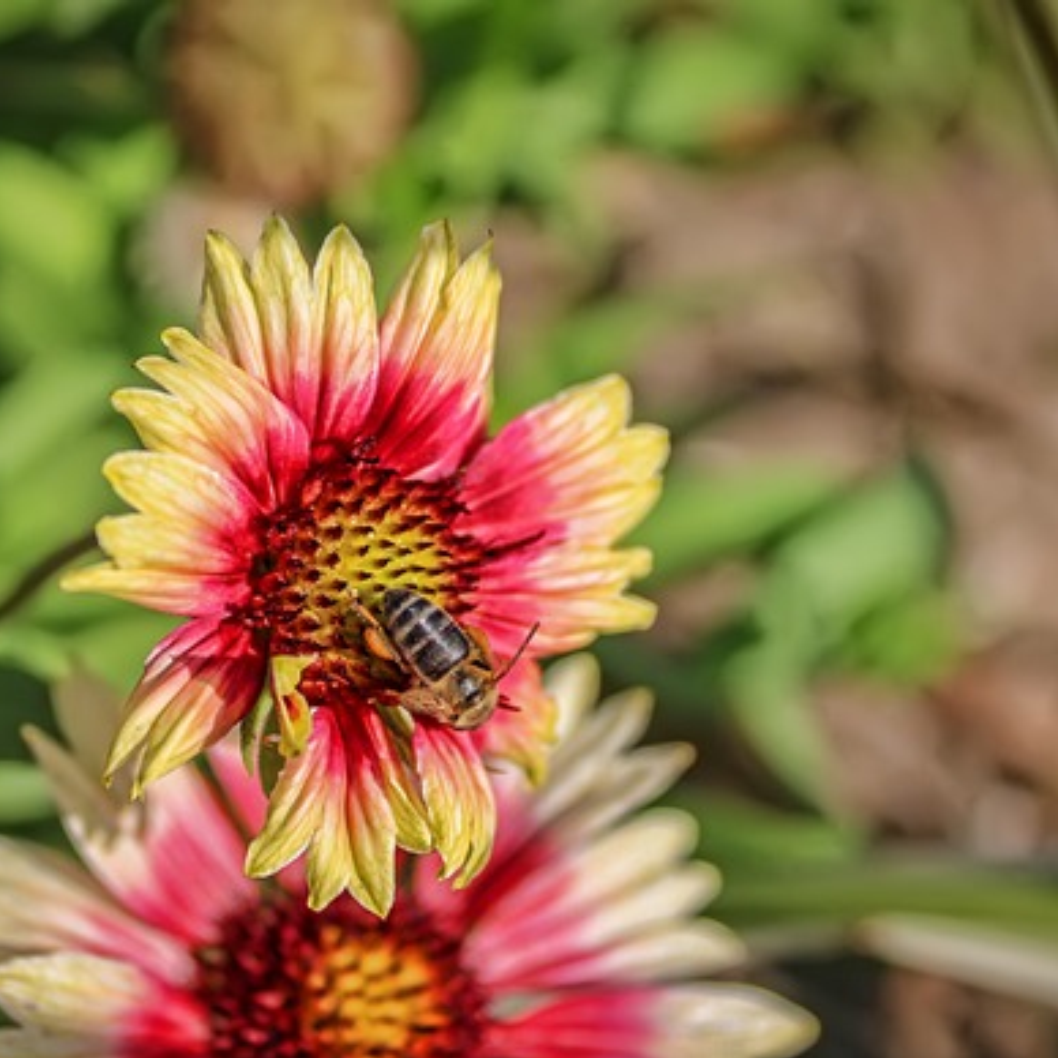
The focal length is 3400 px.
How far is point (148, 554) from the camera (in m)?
0.250
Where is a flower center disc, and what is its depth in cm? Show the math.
Pixel: (355, 565)
Endpoints: (274, 653), (434, 481)
Size in the image = sqrt((434 - 274)^2 + (653 - 481)^2) = 235 px
Physical size ≈ 1.9 cm
Distance = focal length * physical size / size in the image = 3400 * 1.9 / 235 = 27.5 cm
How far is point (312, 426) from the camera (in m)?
0.266
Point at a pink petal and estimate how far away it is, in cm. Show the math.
Pixel: (437, 361)
Endpoints: (418, 475), (448, 227)
Size in the image = sqrt((448 - 418)^2 + (475 - 227)^2) = 250 px
Physical size ≈ 1.9 cm
Distance = focal length * physical size / size in the image = 3400 * 1.9 / 250 = 25.8 cm
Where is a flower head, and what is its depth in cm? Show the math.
Pixel: (353, 524)
Endpoints: (353, 241), (364, 901)
Size in the image = sqrt((364 - 353)^2 + (901 - 241)^2) = 660 px
Physical size ≈ 5.1 cm
Distance = focal length * physical size / size in the image = 3400 * 5.1 / 660 = 26.3 cm
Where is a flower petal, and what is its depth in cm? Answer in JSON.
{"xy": [12, 909], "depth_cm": 28.0}
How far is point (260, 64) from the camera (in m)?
0.390
